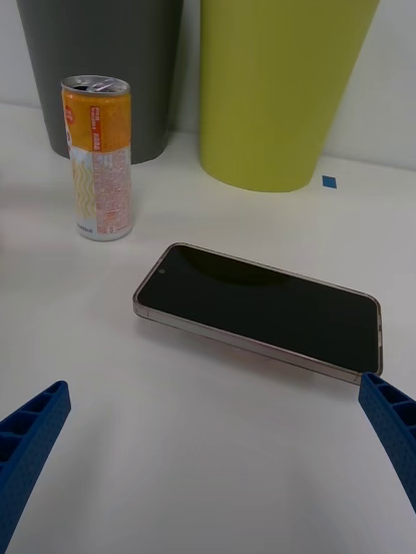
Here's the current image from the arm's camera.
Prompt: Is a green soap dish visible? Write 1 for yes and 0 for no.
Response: 0

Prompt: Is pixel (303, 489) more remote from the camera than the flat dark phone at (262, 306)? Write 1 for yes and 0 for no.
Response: 0

